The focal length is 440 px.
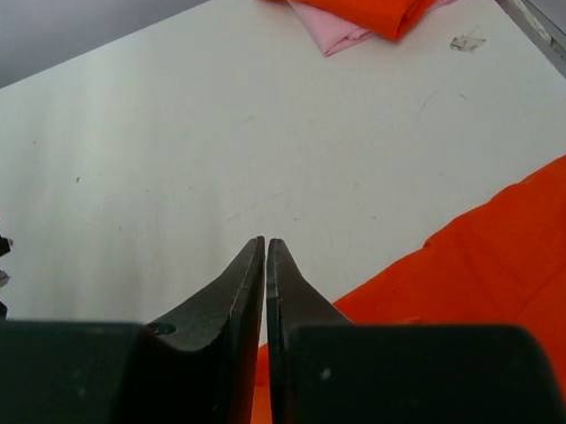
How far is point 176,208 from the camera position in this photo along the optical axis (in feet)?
1.416

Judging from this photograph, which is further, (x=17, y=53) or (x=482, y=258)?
(x=17, y=53)

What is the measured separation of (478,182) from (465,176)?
0.011 m

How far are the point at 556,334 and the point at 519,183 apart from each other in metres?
0.117

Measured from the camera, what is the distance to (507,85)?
0.389m

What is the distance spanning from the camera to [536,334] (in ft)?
0.882

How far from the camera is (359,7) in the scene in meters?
0.451

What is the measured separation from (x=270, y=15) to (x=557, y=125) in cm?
36.1

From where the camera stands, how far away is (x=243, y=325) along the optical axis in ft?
0.262

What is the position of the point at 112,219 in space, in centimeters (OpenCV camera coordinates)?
(-17.4, 0.7, 45.0)

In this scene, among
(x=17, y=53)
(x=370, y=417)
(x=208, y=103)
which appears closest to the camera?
(x=370, y=417)

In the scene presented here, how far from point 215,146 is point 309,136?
0.102 m

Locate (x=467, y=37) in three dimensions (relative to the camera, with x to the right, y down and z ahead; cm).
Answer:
(18.5, -17.5, 43.2)

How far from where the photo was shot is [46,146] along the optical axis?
552 millimetres

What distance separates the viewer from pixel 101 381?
0.032m

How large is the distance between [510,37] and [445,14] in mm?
76

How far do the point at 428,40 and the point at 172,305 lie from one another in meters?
0.360

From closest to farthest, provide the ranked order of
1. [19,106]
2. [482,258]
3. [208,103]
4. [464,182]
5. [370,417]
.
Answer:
1. [370,417]
2. [482,258]
3. [464,182]
4. [208,103]
5. [19,106]

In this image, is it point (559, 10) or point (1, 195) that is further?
point (1, 195)

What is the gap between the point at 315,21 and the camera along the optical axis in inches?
19.26

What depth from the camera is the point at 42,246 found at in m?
0.460

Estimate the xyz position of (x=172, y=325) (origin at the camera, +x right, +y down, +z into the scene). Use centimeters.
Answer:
(-1.9, 2.0, 7.7)

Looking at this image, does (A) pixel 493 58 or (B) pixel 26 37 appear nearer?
(A) pixel 493 58
